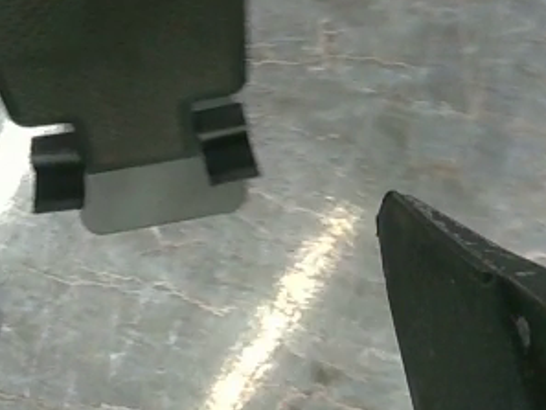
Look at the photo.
<question>Please tell me the depth of the spot at (160, 131) as seen from the camera. Write numbers in words.</question>
<answer>twenty-one centimetres</answer>
<question>I want to know how far the spot at (353, 19) is from the camera. Write numbers in words.</question>
<answer>thirty centimetres</answer>
<question>depth from camera for the spot at (184, 219)
Write numbers in words.</question>
<answer>thirty-one centimetres</answer>
